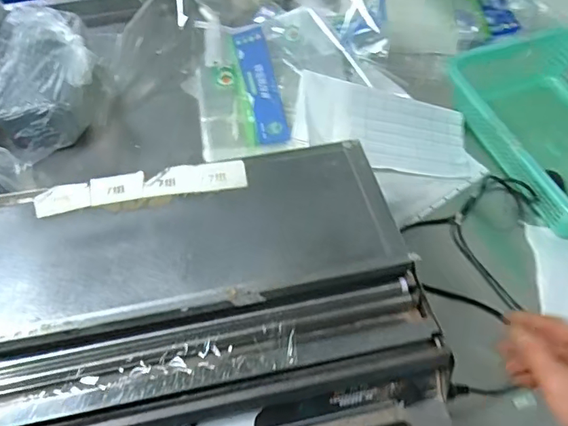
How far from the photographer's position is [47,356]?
0.45 metres

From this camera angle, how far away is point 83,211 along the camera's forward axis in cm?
53.1

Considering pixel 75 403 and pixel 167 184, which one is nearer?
pixel 75 403

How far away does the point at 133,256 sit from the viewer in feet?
1.64

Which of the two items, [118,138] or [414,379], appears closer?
[414,379]

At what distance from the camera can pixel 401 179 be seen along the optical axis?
2.596ft

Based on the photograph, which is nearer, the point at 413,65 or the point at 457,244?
the point at 457,244

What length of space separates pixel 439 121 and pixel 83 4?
0.74 m

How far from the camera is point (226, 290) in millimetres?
489

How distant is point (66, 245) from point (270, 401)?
0.26m

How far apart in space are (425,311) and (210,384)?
0.23m

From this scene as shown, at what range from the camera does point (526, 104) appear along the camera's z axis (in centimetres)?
94.2

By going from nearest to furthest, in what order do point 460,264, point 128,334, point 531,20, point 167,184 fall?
point 128,334 < point 167,184 < point 460,264 < point 531,20

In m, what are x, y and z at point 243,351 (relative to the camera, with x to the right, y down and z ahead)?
(-0.038, 0.129, 0.457)

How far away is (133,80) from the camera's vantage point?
891mm

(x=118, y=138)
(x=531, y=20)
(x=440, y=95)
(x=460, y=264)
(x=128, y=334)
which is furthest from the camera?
(x=531, y=20)

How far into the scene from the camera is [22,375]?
441 millimetres

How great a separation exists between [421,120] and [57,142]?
23.84 inches

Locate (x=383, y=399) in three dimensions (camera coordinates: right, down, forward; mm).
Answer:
(97, 181, 485)

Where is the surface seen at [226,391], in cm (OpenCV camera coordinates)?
(-5.0, 15.7, 43.4)

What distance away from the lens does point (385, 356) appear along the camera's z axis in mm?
455

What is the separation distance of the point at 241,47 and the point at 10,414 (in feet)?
2.30

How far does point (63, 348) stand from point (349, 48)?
2.334 feet
